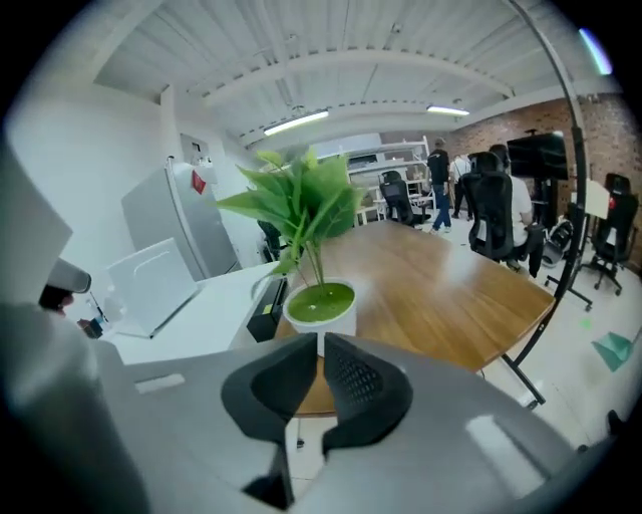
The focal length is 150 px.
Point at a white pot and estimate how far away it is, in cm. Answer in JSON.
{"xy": [344, 323], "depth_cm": 18.2}
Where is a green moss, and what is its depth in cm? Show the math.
Pixel: (311, 305)
Edges: (288, 306), (353, 298)
Span in the image = sqrt((353 - 288)^2 + (306 - 298)^2) = 65 px
Real span: about 9.4 cm
Distance = focal length * real span / span in the image = 150 * 9.4 / 65 = 21.7 cm
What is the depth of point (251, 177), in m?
0.16
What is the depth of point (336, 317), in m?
0.17
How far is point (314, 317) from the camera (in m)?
0.18
